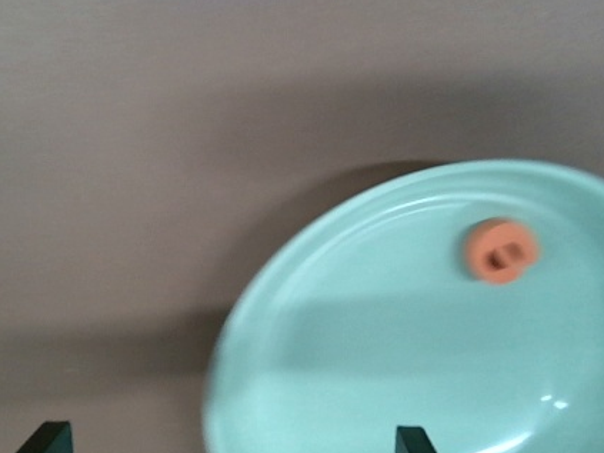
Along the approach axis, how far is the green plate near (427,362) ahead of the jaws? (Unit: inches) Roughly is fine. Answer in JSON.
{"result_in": 3}
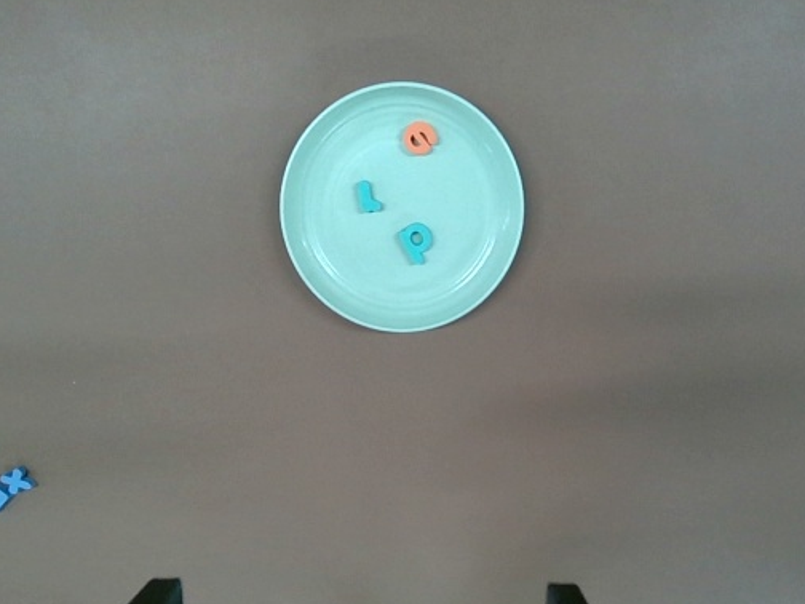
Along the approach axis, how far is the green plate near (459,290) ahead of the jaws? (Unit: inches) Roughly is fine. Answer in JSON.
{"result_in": 15}
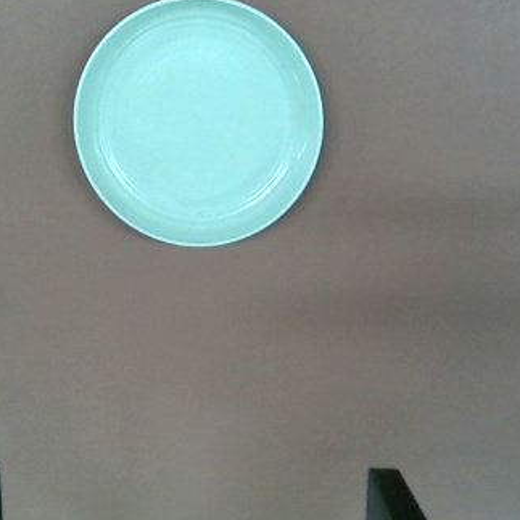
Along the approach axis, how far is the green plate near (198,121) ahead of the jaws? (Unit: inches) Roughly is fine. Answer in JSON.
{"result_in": 14}
